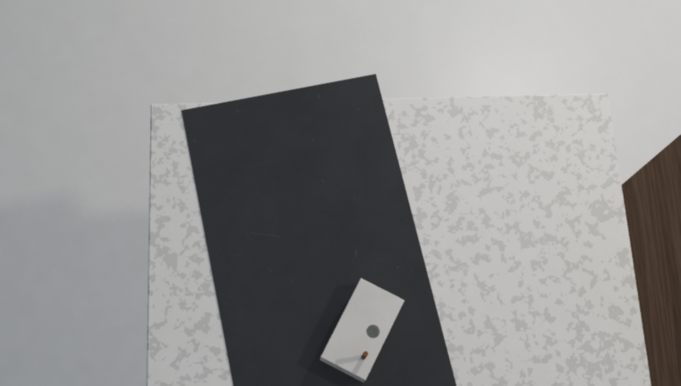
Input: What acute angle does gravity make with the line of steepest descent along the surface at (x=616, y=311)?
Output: about 90 degrees
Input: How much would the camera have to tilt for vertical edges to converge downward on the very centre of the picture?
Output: about 17 degrees
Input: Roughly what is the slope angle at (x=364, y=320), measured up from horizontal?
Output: about 0 degrees
